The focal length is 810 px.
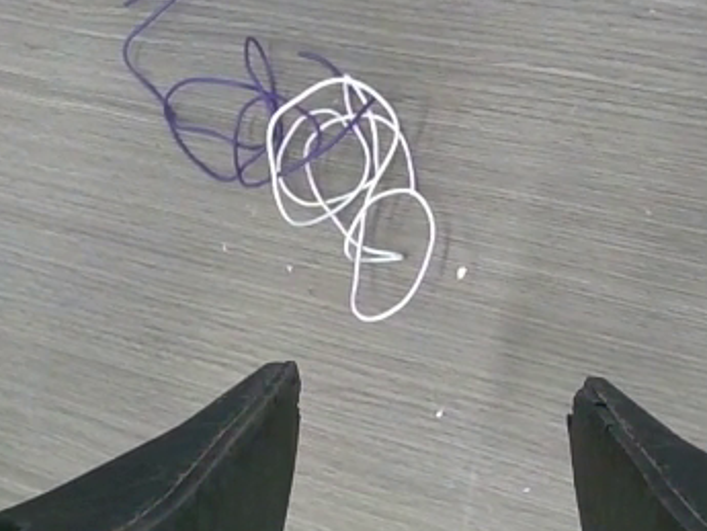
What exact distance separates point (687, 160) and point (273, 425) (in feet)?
0.798

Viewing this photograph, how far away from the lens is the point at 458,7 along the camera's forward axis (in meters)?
0.347

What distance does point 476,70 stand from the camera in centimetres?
34.4

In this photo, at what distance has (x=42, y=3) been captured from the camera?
423 mm

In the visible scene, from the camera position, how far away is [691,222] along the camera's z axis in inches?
12.24

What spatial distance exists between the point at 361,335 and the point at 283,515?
22.0 centimetres

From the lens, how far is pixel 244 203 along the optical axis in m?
0.382

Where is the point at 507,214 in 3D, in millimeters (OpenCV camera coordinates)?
(66, -22, 338)

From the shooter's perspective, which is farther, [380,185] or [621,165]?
[380,185]

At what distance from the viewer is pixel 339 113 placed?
0.366 metres

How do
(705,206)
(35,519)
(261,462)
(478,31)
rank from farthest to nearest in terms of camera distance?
1. (478,31)
2. (705,206)
3. (261,462)
4. (35,519)

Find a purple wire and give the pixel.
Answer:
[187,121]

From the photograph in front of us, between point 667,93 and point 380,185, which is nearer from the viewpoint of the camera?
point 667,93

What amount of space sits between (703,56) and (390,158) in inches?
5.24

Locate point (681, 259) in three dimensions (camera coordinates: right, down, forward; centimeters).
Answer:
(13.2, -0.3, 31.2)

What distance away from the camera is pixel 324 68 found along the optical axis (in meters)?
0.368

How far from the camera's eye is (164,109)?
39.0cm

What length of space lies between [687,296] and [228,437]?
0.253 meters

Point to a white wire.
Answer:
(341, 167)
